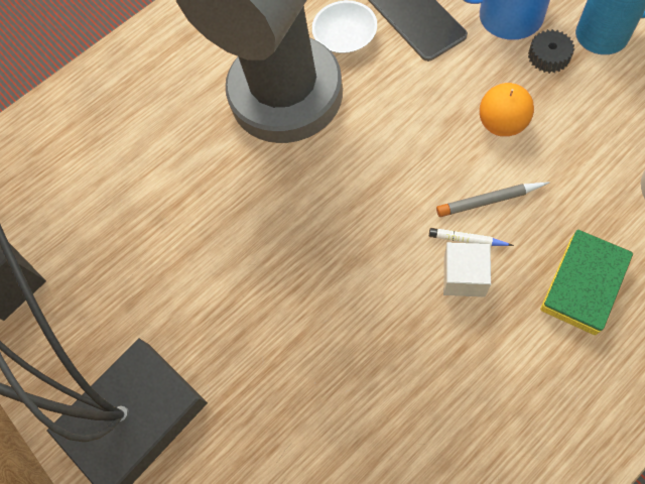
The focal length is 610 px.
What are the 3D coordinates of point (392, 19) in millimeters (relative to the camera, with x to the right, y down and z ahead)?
(91, -290, 799)

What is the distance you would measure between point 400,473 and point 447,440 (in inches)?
2.23

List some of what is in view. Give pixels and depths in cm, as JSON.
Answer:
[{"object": "pen", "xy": [466, 237], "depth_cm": 67.2}, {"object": "gear", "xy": [550, 50], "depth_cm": 74.3}, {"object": "sponge", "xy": [587, 282], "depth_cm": 62.4}, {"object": "bowl", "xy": [345, 26], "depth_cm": 80.8}]

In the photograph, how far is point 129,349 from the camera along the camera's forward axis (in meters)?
0.638

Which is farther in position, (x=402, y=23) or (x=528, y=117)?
(x=402, y=23)

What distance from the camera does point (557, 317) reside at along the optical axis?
632 mm

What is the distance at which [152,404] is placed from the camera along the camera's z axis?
61.3 cm

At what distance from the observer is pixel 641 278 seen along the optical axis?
64.4cm

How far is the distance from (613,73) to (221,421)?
613 mm

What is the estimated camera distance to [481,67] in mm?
767

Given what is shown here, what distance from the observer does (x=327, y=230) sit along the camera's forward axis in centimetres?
70.4

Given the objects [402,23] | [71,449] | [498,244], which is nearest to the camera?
[71,449]

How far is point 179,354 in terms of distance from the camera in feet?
2.187

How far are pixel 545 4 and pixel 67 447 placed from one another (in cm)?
72.3

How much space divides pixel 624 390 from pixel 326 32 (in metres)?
0.553

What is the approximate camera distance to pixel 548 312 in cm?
63.3

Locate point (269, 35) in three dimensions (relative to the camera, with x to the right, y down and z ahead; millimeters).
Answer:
(-49, -191, 570)

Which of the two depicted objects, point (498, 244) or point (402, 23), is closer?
point (498, 244)
